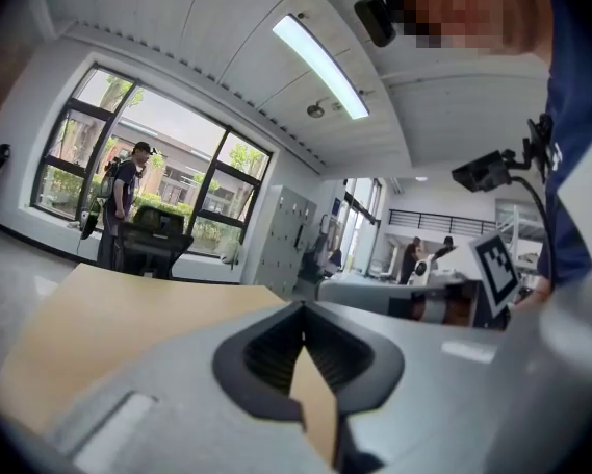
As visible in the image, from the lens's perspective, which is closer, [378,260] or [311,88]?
[311,88]

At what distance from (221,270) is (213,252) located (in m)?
0.416

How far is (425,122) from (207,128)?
120.31 inches

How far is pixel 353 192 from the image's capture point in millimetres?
4241

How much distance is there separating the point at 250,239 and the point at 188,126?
2057 mm

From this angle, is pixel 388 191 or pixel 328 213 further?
pixel 388 191

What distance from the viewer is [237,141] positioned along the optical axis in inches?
90.16

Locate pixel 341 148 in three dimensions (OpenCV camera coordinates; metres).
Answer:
(0.813, -1.554, 2.421)

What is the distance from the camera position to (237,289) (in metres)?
0.847

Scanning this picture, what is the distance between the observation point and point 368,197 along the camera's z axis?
14.786 feet

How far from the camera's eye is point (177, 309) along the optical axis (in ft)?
1.525

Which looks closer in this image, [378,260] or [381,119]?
[381,119]

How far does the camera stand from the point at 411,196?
4.430 meters

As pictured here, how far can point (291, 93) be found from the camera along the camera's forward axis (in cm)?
148.8

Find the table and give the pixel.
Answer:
[113,305]

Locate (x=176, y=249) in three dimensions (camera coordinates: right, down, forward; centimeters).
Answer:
(-85.5, 10.3, 95.5)

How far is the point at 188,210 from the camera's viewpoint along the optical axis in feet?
6.807

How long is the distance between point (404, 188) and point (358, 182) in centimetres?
201.8
